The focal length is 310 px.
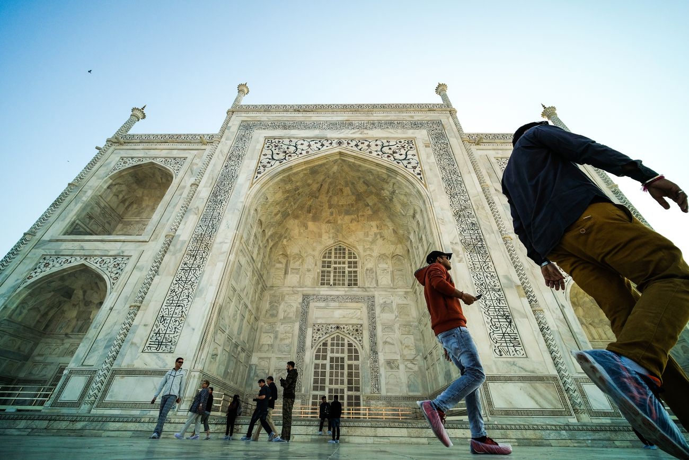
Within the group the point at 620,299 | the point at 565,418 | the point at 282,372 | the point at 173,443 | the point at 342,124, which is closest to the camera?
the point at 620,299

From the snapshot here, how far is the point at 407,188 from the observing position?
31.3 feet

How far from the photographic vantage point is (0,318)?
7.55 m

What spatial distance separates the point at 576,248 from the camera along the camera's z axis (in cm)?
173

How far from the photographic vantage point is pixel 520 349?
6.07m

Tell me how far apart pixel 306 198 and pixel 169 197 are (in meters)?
4.43

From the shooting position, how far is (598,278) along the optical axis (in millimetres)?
1748

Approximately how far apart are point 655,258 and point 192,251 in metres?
8.38

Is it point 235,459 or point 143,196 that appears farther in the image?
point 143,196

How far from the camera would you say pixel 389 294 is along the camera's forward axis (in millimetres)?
10312

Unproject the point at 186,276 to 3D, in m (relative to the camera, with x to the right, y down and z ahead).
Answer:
(-3.81, 1.11, 7.41)

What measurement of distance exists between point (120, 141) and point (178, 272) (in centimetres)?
721

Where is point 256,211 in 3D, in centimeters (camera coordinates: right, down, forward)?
(-274, -58, 952)

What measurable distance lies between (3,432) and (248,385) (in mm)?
4734

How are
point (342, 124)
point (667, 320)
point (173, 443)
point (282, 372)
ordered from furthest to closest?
point (342, 124) > point (282, 372) > point (173, 443) > point (667, 320)

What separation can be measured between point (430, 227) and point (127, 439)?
7.35m

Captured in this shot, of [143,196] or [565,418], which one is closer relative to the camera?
[565,418]

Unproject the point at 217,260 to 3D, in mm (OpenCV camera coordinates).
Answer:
(-3177, 753, 7656)

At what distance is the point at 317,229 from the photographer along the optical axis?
11.9 meters

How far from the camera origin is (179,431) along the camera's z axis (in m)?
5.25

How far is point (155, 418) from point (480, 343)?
20.3 ft

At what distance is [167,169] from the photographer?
1072 centimetres
